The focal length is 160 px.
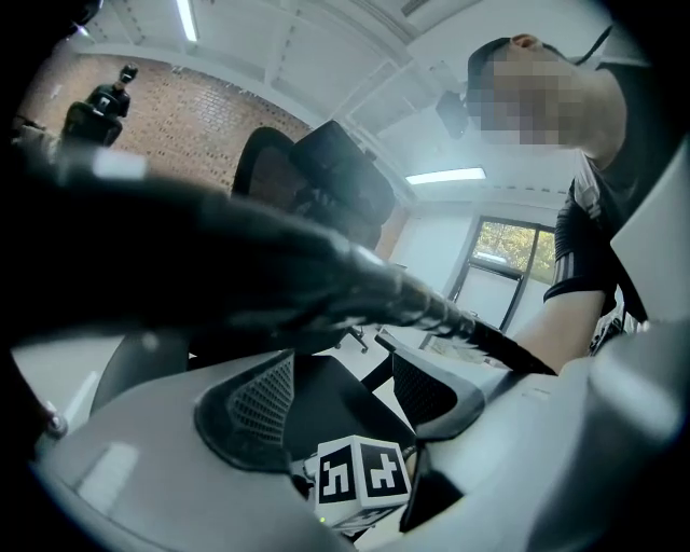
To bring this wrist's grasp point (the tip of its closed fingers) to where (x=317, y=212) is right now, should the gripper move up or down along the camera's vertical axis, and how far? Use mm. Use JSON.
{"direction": "up", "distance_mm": 221}

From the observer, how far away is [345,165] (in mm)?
398

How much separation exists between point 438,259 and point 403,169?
5.281 feet

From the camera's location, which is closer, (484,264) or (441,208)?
(484,264)

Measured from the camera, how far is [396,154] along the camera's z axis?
2.230 meters

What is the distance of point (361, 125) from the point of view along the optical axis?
1792 mm

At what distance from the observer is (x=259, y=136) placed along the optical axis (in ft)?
0.894

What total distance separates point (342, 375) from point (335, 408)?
0.451ft

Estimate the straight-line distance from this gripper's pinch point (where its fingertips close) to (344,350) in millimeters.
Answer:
1819

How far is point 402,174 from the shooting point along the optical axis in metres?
2.442

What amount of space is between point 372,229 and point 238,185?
430 millimetres

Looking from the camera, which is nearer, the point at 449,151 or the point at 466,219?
the point at 449,151

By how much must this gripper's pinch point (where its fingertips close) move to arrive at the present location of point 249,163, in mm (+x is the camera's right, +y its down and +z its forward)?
(-215, -295, 174)

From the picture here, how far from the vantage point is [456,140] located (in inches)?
57.40

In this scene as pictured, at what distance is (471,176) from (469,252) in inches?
50.23

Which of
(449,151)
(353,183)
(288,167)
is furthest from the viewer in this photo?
(449,151)

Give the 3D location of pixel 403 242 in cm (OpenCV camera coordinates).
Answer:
(119.9, -65.9, 317.5)

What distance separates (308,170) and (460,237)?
268.5cm

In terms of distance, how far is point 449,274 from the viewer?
2.224 meters

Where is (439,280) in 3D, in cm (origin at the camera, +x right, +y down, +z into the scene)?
(146.9, 10.3, 232.5)

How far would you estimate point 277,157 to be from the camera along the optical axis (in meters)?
0.320

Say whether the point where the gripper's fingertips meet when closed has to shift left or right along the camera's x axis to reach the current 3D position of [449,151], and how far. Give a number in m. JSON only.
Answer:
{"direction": "right", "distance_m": 1.415}

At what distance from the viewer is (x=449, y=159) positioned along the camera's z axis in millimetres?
1806

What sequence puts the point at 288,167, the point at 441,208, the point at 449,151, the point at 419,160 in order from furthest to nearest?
the point at 441,208 → the point at 419,160 → the point at 449,151 → the point at 288,167

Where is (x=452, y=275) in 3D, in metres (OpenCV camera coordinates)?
(1.640, 0.018, 2.225)

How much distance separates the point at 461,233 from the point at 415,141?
154.7 centimetres

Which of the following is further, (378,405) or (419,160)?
(419,160)
